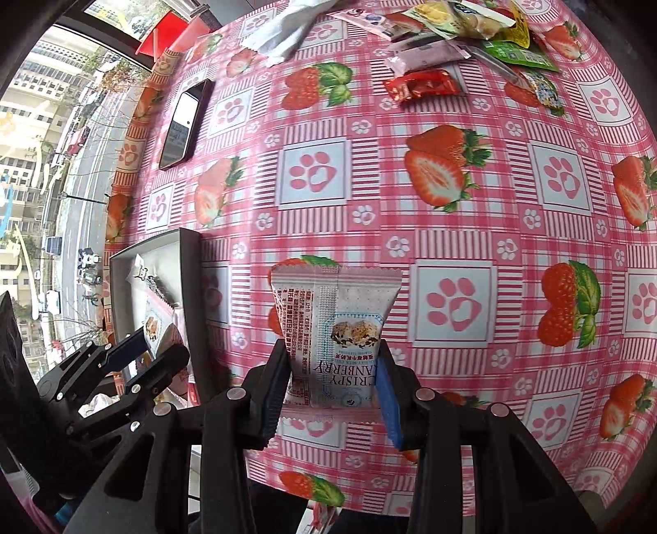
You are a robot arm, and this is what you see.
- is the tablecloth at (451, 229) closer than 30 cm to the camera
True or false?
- true
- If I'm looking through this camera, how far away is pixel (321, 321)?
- 10.0 cm
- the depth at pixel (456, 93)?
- 17.9 cm
